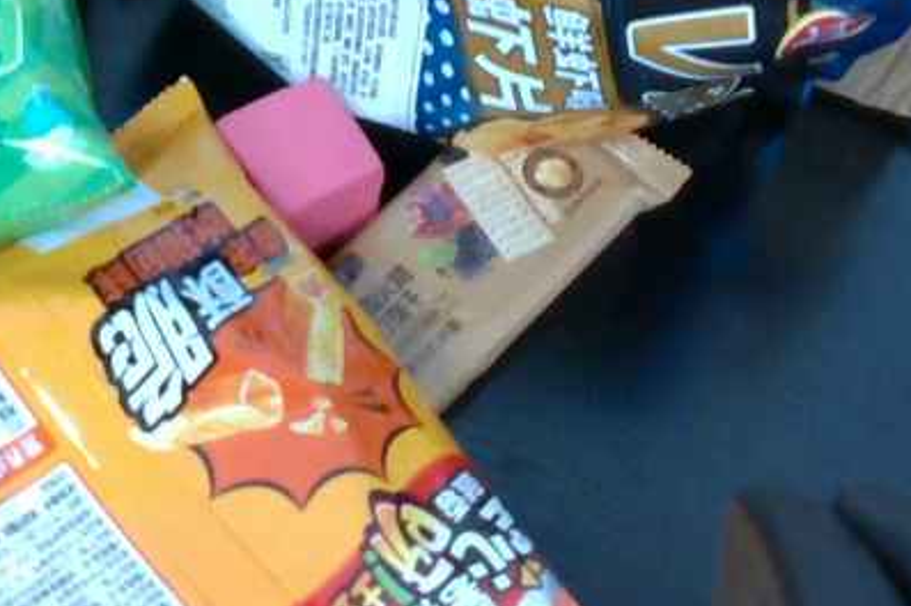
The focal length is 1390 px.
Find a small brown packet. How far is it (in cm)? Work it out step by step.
Pixel: (462, 262)
Opposite edges: (439, 157), (561, 287)
Size in pixels = √((561 − 439)² + (287 − 157)²) = 178 px
True size ≈ 5.3 cm
Depth = focal length × true size ÷ size in pixels = 1390 × 5.3 ÷ 178 = 41.4 cm
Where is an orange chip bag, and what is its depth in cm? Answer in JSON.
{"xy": [141, 487], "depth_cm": 30.9}
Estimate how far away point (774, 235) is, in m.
0.429
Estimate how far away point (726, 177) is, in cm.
43.9
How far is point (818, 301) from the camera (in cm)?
41.9
